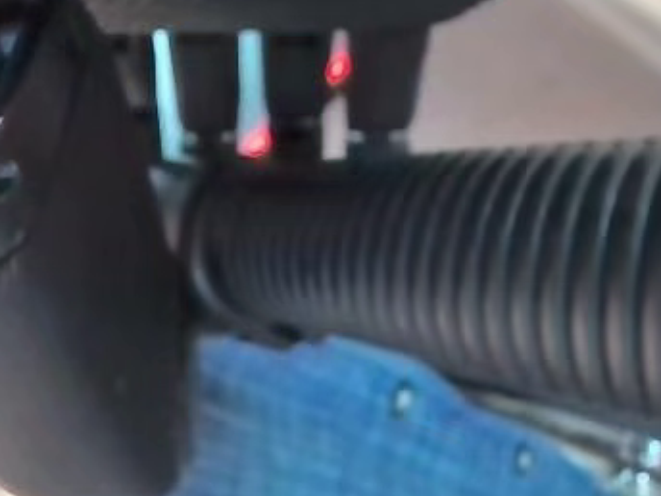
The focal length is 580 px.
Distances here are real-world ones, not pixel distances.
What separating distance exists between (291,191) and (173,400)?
3.8 centimetres

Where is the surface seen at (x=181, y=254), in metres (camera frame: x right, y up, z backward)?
(-0.024, -0.001, -0.092)

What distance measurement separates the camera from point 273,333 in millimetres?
100

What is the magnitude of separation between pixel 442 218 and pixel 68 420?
53 mm

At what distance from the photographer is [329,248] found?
79 millimetres

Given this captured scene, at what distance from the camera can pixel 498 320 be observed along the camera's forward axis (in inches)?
2.63

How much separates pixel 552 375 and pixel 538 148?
0.94 inches

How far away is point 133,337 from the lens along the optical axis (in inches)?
3.00

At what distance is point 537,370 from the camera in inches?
2.65

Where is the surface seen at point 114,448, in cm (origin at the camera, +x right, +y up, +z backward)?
(-3.1, -2.9, -8.0)

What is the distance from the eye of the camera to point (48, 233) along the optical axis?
5.7cm

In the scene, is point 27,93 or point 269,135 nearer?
point 27,93

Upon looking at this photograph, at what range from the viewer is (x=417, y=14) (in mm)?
66

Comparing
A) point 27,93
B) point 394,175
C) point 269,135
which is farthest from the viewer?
point 269,135

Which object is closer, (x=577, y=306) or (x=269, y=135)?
(x=577, y=306)

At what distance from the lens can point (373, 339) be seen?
0.082 m

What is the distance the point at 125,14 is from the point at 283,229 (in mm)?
36

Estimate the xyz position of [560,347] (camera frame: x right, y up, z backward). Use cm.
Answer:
(2.2, -1.0, -6.4)

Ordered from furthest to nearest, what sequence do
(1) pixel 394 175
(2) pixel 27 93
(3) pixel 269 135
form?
1. (3) pixel 269 135
2. (1) pixel 394 175
3. (2) pixel 27 93

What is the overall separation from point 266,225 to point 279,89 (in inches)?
1.13

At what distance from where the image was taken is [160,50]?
103mm

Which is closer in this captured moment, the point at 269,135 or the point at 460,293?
the point at 460,293
